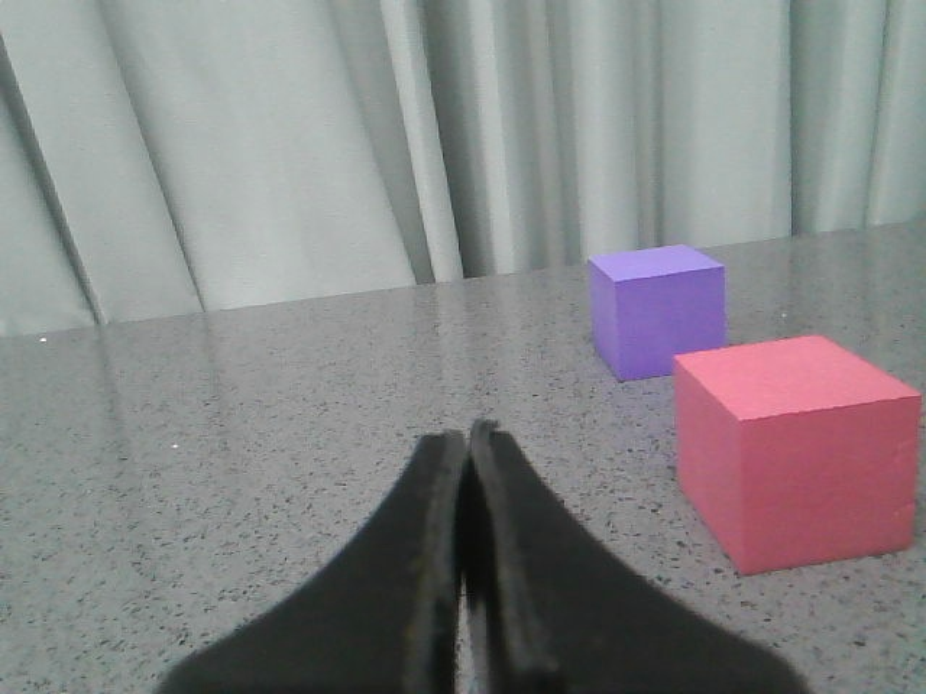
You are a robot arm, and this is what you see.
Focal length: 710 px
**Question:** If you pull the purple block at pixel 657,297 toward the centre of the photo, on which side of it are you, left or right?
**Answer:** Left.

**Question:** If someone wrongly assumed the pinkish-red block at pixel 799,448 and the purple block at pixel 657,297 were equally far from the camera, would they underestimate or overestimate how big the pinkish-red block at pixel 799,448 is compared with the purple block at pixel 657,297?
**Answer:** Overestimate.

**Question:** Suppose a radar at the camera lens pinged once. Would the echo off the pinkish-red block at pixel 799,448 arrive before the echo off the purple block at pixel 657,297?
**Answer:** Yes.

